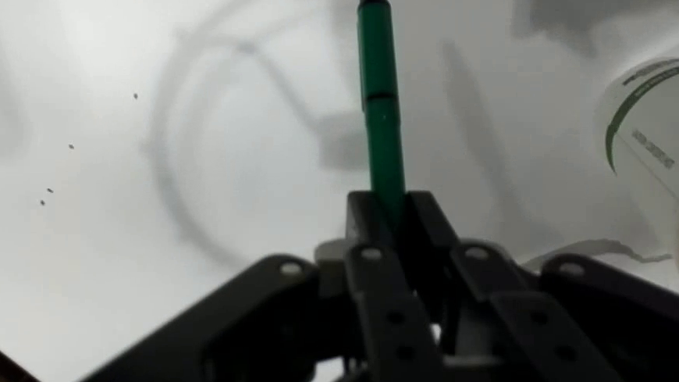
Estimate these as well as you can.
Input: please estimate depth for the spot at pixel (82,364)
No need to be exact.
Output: 37 cm
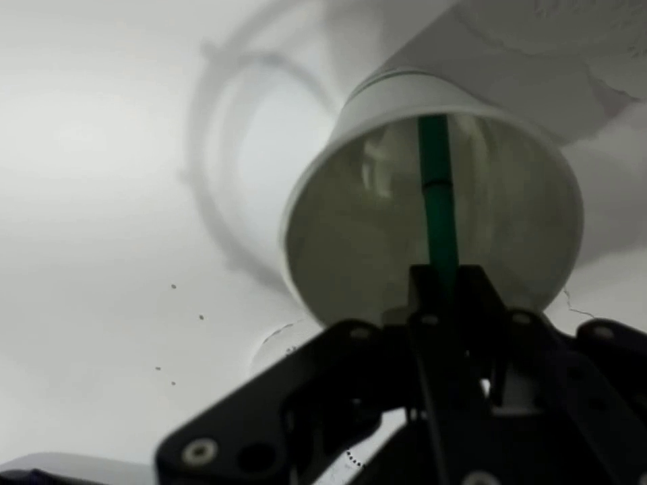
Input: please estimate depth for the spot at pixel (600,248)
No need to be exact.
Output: 26 cm
